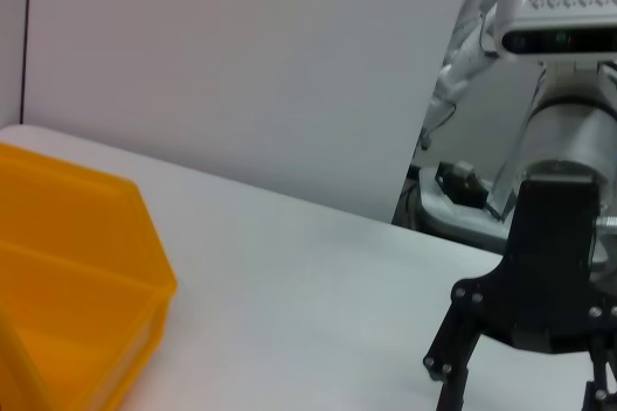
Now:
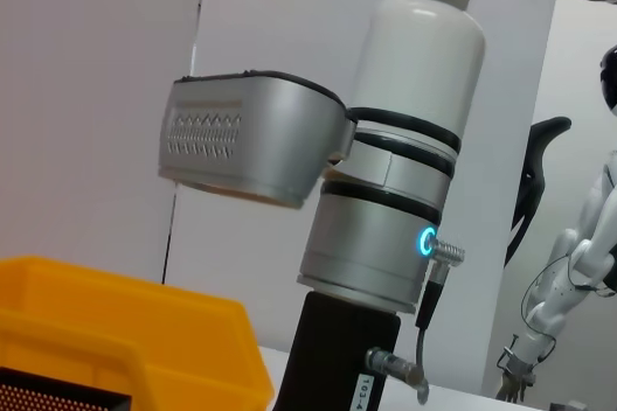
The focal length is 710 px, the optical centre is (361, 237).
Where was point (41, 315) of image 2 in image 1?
out of view
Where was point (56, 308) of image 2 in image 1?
out of view
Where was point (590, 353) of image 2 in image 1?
[484, 111]
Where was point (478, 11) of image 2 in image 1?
out of view
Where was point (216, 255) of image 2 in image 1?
[91, 44]
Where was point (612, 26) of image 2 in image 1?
out of view
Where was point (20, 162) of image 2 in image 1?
out of view
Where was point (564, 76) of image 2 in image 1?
out of view
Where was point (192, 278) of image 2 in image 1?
[61, 70]
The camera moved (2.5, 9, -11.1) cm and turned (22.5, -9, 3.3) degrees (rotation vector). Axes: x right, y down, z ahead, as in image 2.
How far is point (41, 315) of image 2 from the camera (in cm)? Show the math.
Match in image 1: out of view, so can't triangulate
Depth ≈ 55.1 cm
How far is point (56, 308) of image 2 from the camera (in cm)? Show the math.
Match in image 1: out of view, so can't triangulate
Depth ≈ 54.8 cm
